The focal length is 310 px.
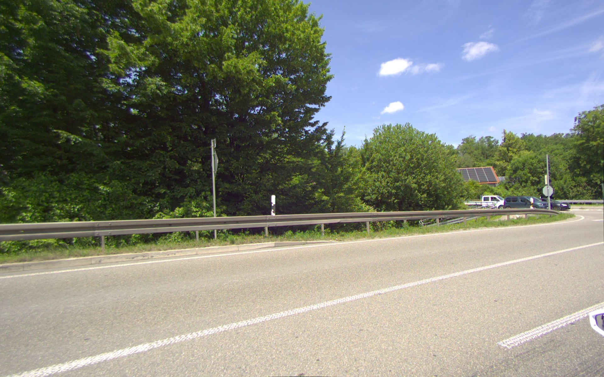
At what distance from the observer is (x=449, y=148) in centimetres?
2371

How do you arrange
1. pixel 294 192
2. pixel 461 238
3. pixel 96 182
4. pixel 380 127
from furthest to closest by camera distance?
pixel 380 127 → pixel 294 192 → pixel 461 238 → pixel 96 182

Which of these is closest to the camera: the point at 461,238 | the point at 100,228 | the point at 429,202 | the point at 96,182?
the point at 100,228

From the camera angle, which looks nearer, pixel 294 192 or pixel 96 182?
pixel 96 182

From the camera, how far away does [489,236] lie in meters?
10.3

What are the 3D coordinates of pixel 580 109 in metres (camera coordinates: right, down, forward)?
(42.14, -11.92, 47.25)

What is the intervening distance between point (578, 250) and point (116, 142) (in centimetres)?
1328

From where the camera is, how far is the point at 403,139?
2513cm

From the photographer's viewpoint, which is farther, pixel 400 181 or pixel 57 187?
pixel 400 181

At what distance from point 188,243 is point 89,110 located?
4.57 meters

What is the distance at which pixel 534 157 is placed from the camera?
196 feet

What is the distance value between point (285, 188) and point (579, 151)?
56.6 m

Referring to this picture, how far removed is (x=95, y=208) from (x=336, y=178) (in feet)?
30.7

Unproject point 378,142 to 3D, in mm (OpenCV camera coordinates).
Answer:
(6207, -3920, 25996)

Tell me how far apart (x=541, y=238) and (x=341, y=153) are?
8175 mm

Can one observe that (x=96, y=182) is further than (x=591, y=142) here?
No

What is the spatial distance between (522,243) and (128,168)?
11.9 metres

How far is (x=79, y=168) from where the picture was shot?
8.92 metres

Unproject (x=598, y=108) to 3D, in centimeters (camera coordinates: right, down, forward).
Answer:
(4362, -1173, 4599)

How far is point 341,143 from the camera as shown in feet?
48.6

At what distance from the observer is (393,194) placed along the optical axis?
23.1 metres

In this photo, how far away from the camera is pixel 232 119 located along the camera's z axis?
12.9 meters

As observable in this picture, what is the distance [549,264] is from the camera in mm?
6442
